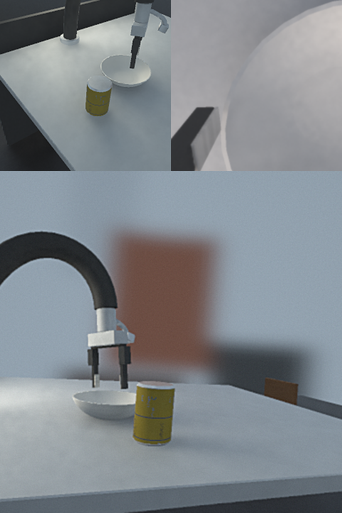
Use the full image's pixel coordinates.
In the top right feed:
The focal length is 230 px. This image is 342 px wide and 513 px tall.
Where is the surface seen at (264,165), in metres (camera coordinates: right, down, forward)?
(0.008, 0.066, 0.192)

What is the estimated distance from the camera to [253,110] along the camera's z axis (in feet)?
0.589

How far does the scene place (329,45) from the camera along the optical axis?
0.172 m

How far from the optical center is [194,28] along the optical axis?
0.593 feet

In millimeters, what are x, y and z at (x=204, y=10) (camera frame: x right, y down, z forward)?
(-39, -57, 176)

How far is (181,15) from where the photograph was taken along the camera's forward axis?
0.178 m

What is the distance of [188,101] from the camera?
20.0 centimetres

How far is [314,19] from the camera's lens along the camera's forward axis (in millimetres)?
141

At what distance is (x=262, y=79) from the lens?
0.171 metres

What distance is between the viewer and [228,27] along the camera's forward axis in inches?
7.07

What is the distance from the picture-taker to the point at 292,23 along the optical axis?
13.2 cm
